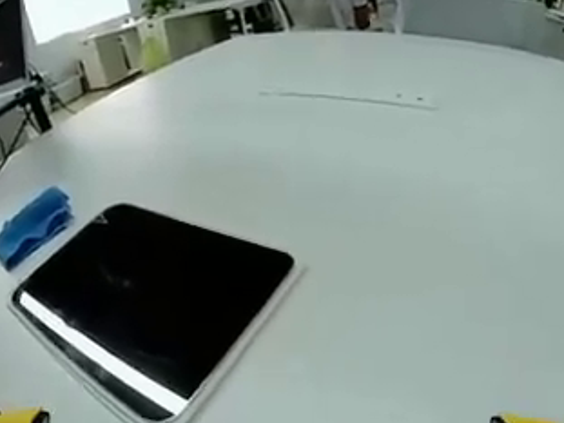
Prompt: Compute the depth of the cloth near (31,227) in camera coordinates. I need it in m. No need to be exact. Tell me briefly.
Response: From where the picture was taken, the cloth near (31,227) is about 0.36 meters away.

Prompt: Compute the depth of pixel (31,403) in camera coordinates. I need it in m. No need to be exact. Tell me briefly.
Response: From where the picture was taken, pixel (31,403) is about 0.20 meters away.

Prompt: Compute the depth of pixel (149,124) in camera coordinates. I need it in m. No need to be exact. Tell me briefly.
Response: From where the picture was taken, pixel (149,124) is about 0.59 meters away.

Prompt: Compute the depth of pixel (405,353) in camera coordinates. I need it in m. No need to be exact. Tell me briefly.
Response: From where the picture was taken, pixel (405,353) is about 0.22 meters away.

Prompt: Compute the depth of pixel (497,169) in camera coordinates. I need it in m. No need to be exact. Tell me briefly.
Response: From where the picture was taken, pixel (497,169) is about 0.38 meters away.

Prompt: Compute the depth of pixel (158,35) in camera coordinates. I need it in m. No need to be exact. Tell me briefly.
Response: From where the picture was taken, pixel (158,35) is about 3.37 meters away.

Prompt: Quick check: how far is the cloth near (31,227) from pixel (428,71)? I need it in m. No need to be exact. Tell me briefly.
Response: The estimated distance from pixel (428,71) to the cloth near (31,227) is 0.72 meters.

